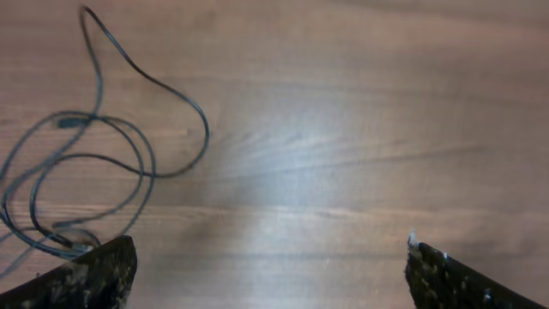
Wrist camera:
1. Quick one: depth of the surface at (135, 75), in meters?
0.448 meters
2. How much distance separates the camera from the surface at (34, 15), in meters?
0.438 meters
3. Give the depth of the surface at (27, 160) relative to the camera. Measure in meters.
0.413 meters
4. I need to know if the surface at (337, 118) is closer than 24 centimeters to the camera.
No
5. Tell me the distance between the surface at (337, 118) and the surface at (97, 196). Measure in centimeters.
40.5 centimeters
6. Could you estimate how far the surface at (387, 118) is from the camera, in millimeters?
497 millimeters
